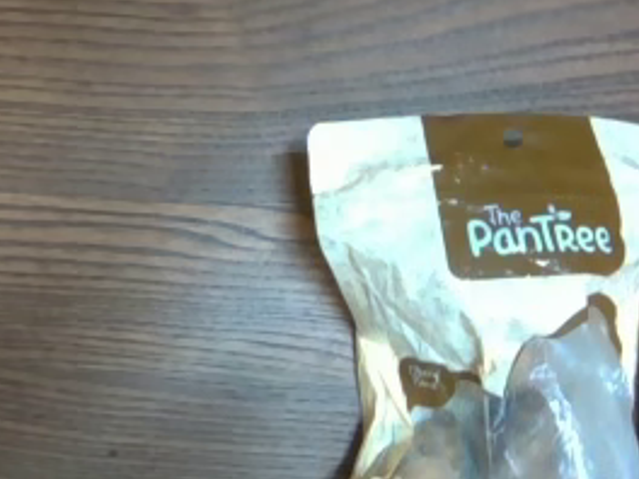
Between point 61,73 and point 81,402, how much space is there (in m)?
0.140

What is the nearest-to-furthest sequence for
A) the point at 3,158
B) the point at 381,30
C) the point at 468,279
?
1. the point at 468,279
2. the point at 3,158
3. the point at 381,30

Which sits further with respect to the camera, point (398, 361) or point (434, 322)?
point (398, 361)

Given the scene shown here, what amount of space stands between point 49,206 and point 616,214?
8.59 inches

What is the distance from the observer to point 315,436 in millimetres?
325

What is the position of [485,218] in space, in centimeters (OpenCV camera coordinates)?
(5.7, -0.8, 30.0)

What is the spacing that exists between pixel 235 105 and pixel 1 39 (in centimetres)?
10.6

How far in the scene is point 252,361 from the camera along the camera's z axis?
32.4 cm

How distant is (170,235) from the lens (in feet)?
1.065

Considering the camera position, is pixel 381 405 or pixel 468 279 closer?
pixel 468 279

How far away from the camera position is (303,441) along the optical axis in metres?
0.325

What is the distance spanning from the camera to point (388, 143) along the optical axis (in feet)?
1.014

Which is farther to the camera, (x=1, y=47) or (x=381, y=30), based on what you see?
(x=381, y=30)

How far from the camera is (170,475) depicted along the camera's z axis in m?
0.313

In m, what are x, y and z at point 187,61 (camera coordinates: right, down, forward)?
(-0.057, -0.077, 0.335)

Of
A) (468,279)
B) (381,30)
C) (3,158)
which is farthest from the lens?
(381,30)

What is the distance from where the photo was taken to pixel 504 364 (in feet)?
0.982

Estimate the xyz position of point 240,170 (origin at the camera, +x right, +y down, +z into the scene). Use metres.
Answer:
(-0.034, -0.029, 0.333)

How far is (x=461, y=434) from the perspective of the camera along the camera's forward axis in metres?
0.307

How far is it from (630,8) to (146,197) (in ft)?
0.739

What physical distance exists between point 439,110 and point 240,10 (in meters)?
0.095

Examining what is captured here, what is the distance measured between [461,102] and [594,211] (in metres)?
0.075

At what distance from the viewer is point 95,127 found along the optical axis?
1.064 feet
